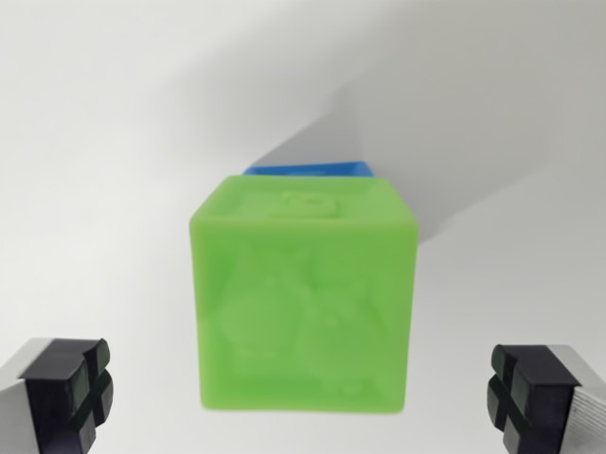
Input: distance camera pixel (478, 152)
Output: about 21.0 cm
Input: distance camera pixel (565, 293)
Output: about 23.1 cm
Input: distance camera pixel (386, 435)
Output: about 25.4 cm
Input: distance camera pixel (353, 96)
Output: about 20.3 cm
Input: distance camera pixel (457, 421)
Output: about 25.2 cm
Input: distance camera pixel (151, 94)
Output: about 20.3 cm
